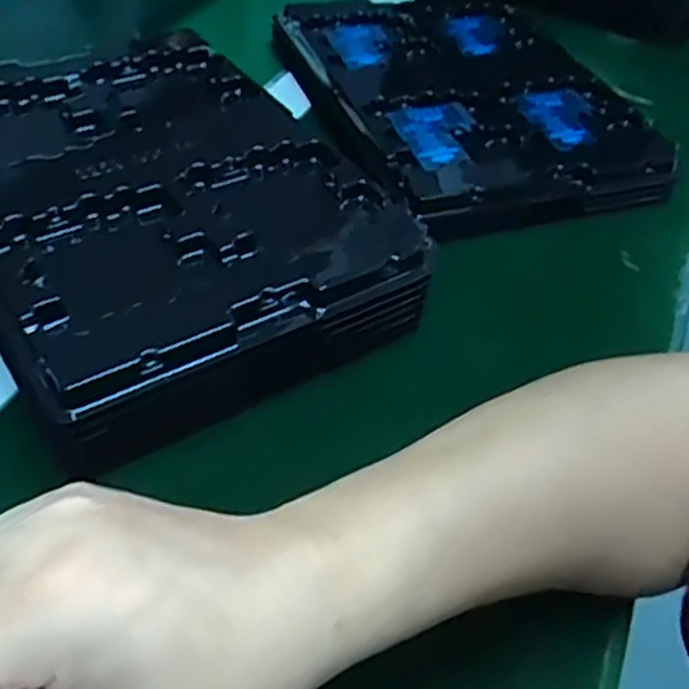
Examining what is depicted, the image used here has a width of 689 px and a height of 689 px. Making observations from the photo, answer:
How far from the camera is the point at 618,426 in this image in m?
0.28

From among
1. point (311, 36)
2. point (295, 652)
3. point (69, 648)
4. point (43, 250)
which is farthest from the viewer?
point (311, 36)

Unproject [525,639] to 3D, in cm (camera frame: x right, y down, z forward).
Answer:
(7.2, 11.8, 31.0)

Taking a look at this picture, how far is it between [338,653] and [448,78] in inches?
18.57

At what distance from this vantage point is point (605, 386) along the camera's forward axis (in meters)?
0.30

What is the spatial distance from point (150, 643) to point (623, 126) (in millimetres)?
522

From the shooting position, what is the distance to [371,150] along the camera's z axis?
20.38 inches

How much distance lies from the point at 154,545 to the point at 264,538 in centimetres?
3.5

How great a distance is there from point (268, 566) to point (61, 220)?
0.26 meters

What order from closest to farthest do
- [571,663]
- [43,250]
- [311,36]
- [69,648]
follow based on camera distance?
[69,648]
[571,663]
[43,250]
[311,36]

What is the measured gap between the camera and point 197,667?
6.82 inches

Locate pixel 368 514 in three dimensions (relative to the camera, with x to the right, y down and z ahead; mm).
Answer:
(7, 50, 224)

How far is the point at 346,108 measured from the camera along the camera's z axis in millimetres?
553

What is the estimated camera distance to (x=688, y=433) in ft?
0.91

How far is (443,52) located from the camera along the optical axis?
0.62 meters

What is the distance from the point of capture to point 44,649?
0.16 metres

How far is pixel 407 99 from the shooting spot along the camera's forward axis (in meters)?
0.56

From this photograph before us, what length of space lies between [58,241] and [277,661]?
277 millimetres

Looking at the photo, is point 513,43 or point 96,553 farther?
point 513,43

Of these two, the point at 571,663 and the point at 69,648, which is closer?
the point at 69,648

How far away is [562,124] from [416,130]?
0.360 ft

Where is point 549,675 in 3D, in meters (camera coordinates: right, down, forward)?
(0.080, 0.129, 0.302)

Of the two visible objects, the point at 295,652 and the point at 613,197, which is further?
the point at 613,197
